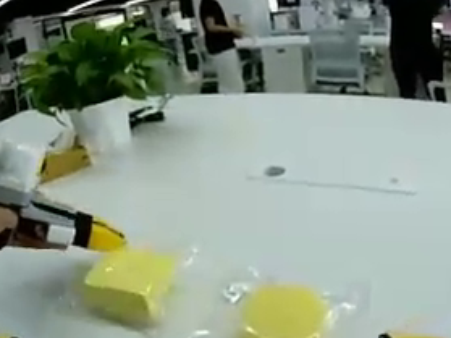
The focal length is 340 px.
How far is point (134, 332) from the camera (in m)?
0.32
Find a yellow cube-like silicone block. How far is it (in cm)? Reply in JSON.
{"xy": [126, 285], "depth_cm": 32.8}
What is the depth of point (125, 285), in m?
0.33
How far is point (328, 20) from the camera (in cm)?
482.7
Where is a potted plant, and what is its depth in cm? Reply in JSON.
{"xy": [84, 76], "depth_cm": 63.1}
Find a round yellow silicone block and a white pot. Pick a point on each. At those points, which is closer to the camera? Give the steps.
Round yellow silicone block: pixel (285, 317), depth: about 26.4 cm
White pot: pixel (102, 128), depth: about 77.8 cm
Compare the depths: 26.4 < 77.8
Answer: round yellow silicone block
